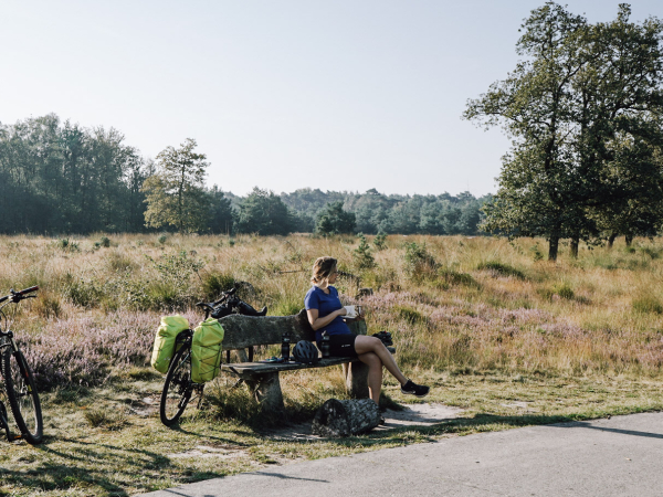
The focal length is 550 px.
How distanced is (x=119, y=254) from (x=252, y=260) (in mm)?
4096

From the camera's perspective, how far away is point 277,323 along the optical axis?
19.7 ft

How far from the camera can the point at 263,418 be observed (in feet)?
17.5

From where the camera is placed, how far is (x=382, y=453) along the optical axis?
4316 mm

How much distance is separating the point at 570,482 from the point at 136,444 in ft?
11.0

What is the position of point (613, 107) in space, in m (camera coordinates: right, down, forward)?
(10.82, -5.42, 21.97)

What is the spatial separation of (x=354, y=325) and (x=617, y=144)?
63.0 feet

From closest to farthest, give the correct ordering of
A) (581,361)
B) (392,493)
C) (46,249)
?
1. (392,493)
2. (581,361)
3. (46,249)

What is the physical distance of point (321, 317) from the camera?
5979mm

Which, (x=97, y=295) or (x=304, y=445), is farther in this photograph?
(x=97, y=295)

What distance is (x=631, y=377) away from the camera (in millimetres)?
8592

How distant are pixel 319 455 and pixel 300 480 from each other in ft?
2.19

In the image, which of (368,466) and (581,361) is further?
(581,361)

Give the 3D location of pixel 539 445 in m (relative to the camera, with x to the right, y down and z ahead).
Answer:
(1.70, 1.62, 4.64)

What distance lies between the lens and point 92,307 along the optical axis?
31.7 feet

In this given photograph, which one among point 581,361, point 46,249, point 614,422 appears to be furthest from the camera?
point 46,249

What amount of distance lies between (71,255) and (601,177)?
19179 millimetres

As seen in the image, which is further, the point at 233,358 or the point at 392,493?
the point at 233,358

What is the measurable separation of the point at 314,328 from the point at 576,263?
17878 millimetres

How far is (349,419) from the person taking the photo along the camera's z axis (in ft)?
16.5

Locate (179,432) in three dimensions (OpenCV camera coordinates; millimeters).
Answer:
(-1413, 1709, 5009)

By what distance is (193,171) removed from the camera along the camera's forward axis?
4283 centimetres

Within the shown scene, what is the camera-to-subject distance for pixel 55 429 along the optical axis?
4.93m
